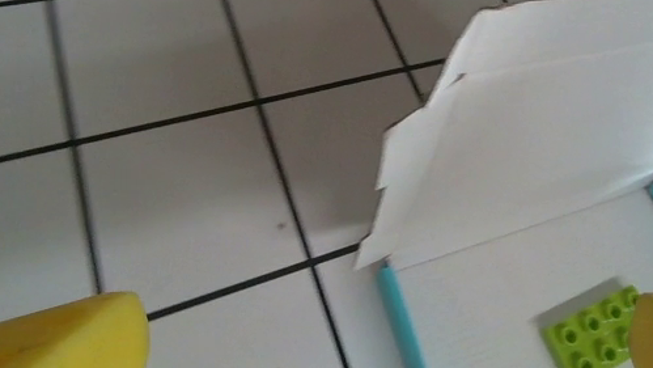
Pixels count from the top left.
- Compute the lateral displacement of the bumpy green brick at (586, 343) from the center of the fingertips.
[A] 4.3 inches left
[B] 4.3 inches right
- [B]
- How much further along its pointing direction must the tool tip go to reach the level of the bumpy green brick at (586, 343)?
[A] 5.0 inches
[B] 1.5 inches
[C] 9.1 inches
[D] 2.8 inches
- [A]
